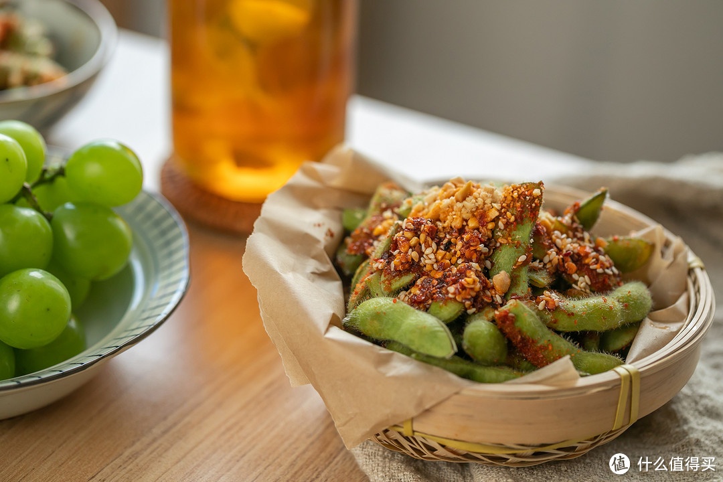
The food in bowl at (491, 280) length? 129 mm
